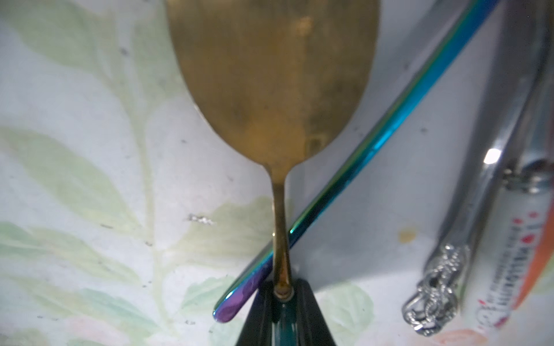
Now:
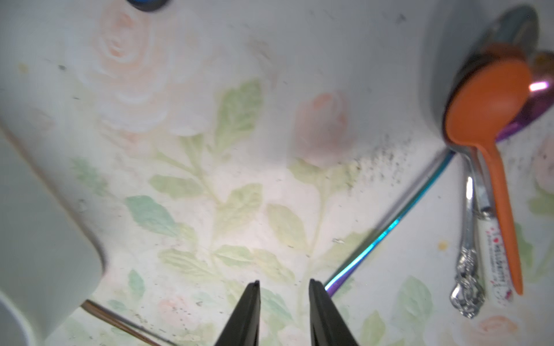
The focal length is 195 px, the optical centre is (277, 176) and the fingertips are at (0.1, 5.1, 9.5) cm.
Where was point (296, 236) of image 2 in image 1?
[108, 208]
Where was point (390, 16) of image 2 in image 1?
out of view
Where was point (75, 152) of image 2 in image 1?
out of view
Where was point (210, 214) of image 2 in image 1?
out of view
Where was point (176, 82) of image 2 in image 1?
out of view
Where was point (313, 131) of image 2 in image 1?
out of view
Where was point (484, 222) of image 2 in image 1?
[520, 197]
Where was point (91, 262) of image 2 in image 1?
out of view
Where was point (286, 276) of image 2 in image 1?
[122, 274]
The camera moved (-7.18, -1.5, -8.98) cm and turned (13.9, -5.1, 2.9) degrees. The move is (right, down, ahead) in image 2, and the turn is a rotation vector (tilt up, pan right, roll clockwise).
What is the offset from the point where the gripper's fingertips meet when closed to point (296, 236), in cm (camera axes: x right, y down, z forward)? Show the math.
Match in image 1: (108, 208)
Lens distortion: small
Without the rotation = (108, 208) rotated by (-13.9, 5.1, -2.9) degrees = (128, 264)
Shift in x = 128 - 296 = -168 px
Pixels from centre = 128 - 277 = -149 px
Depth = (focal length × move right - pixels from centre × move ahead) / shift = (195 × (-7.18) - (-149) × (-8.98)) / (-168) = (-1400.1 - 1338.02) / (-168) = -2738.12 / (-168) = 16.3 cm
Right of the camera ≈ 1.6 cm
Down from the camera ≈ 4.7 cm
Offset = (right, down, depth) - fingertips = (1.6, 4.7, 16.3) - (0.1, 5.1, 9.5) = (1.5, -0.4, 6.8) cm
If I closed now, would that point be between the fingertips? no
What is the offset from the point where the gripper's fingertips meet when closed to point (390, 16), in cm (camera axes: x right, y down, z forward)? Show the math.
Match in image 1: out of view, so can't triangulate
Depth by eye ≈ 11.5 cm
Right of the camera ≈ 6.7 cm
Down from the camera ≈ -8.9 cm
Offset = (right, down, depth) - fingertips = (6.7, -8.9, 11.5) - (0.1, 5.1, 9.5) = (6.6, -14.0, 2.0) cm
If I closed now, would that point be between the fingertips? no
